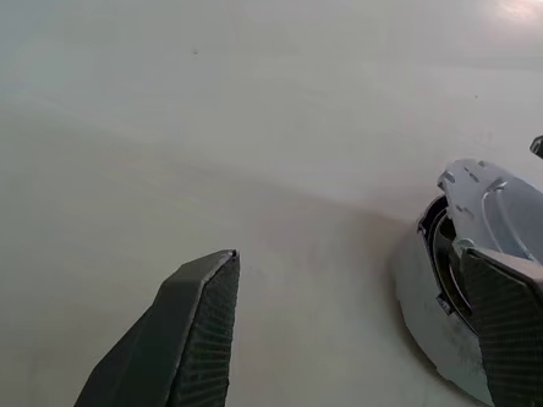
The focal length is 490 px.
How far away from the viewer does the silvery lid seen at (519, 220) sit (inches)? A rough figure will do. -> 7 inches.
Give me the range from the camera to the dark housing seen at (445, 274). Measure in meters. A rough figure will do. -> 0.17 meters.
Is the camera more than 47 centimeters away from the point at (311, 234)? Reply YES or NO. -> NO.
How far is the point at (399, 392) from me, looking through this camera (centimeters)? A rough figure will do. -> 16 centimeters.
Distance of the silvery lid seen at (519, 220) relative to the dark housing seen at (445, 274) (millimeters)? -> 35 millimeters.
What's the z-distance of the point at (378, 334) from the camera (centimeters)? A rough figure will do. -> 17 centimeters.
